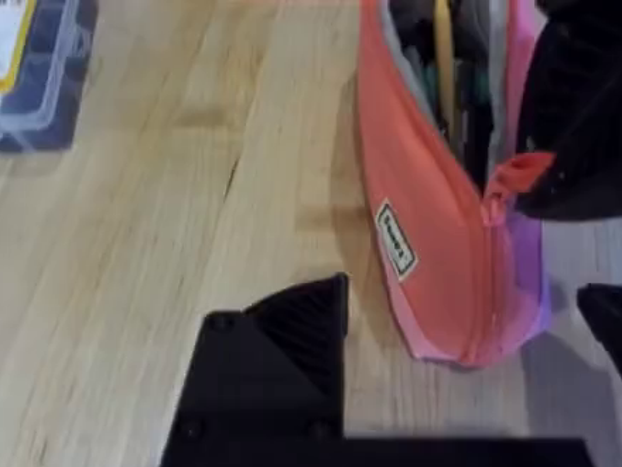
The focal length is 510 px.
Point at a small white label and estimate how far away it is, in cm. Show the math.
Pixel: (395, 239)
Opposite edges: (379, 210), (409, 272)
Span in the image = √((409 − 379)² + (272 − 210)²) = 69 px
Real span ≈ 3.6 cm
Distance from the camera = focal length × real span ÷ span in the image = 510 × 3.6 ÷ 69 = 26.6 cm
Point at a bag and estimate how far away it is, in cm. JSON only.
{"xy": [446, 212], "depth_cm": 20.7}
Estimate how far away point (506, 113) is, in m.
0.227
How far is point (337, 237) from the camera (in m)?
0.301
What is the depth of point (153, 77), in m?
0.351
